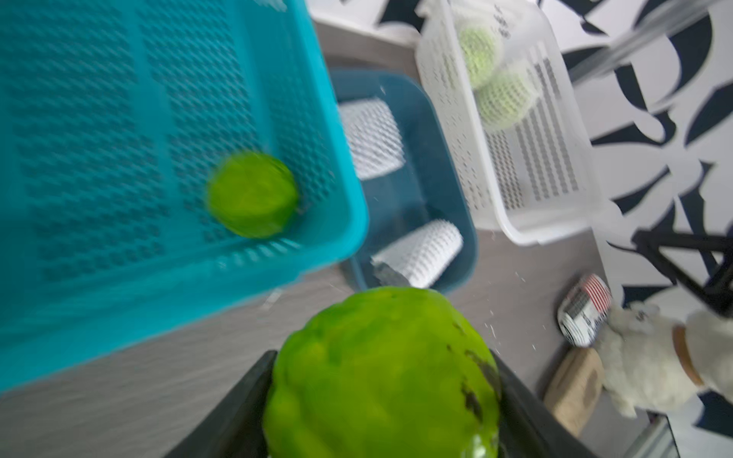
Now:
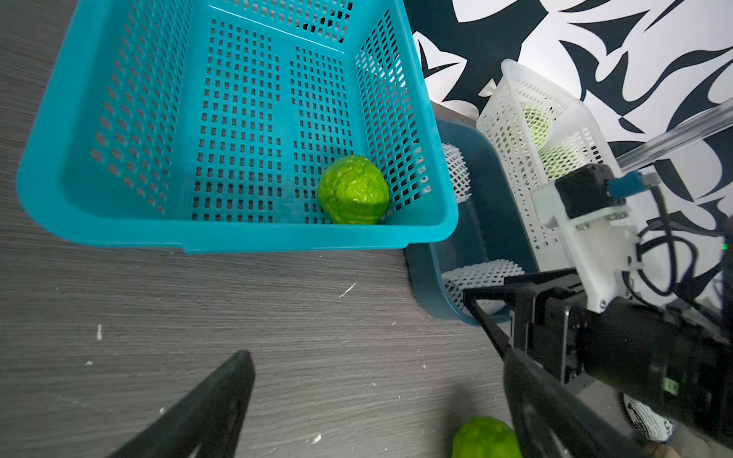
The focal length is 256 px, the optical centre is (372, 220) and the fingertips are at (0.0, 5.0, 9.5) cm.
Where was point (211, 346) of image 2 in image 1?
[117, 404]
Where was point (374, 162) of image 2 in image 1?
[280, 145]
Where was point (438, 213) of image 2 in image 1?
[342, 221]
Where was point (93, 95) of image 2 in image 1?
out of view
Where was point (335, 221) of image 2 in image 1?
[236, 236]
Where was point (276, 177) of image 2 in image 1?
[155, 191]
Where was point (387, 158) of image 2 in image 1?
[292, 141]
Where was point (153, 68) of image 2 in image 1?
out of view
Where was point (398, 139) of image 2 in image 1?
[299, 120]
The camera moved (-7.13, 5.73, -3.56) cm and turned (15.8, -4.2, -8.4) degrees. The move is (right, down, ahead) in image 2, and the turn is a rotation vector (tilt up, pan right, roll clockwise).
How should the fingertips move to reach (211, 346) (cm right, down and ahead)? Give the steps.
Same point in image 1: (117, 404)
Lens distortion: small
Corrected for the turn = (117, 404) rotated by (-15.8, 4.2, 8.4) degrees = (62, 466)
Disparity in x = 62 − 211 = -149 px
Pixels from centre = 62 − 372 = -310 px
Depth = (focal length × move right − pixels from centre × move ahead) / disparity = (256 × (-7.13) − (-310) × (-3.56)) / (-149) = (-1825.28 − 1103.6) / (-149) = -2928.88 / (-149) = 19.7 cm
Right of the camera ≈ -12.5 cm
Down from the camera ≈ 9.1 cm
From the fingertips = (right, down, depth) − fingertips = (-12.5, 9.1, 19.7) − (0.0, 5.0, 9.5) = (-12.5, 4.1, 10.2) cm
Between the fingers? no
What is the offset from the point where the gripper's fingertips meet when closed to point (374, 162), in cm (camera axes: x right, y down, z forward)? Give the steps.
Same point in image 1: (280, 145)
Lens distortion: small
Corrected for the turn = (280, 145) rotated by (-15.8, 4.2, 8.4) degrees = (310, 208)
Disparity in x = 310 − 374 = -64 px
Pixels from centre = 310 − 372 = -62 px
Depth = (focal length × move right − pixels from centre × move ahead) / disparity = (256 × (-7.13) − (-62) × (-3.56)) / (-64) = (-1825.28 − 220.72) / (-64) = -2046 / (-64) = 32.0 cm
Right of the camera ≈ 0.3 cm
Down from the camera ≈ -6.8 cm
From the fingertips = (right, down, depth) − fingertips = (0.3, -6.8, 32.0) − (0.0, 5.0, 9.5) = (0.3, -11.8, 22.5) cm
Between the fingers? no
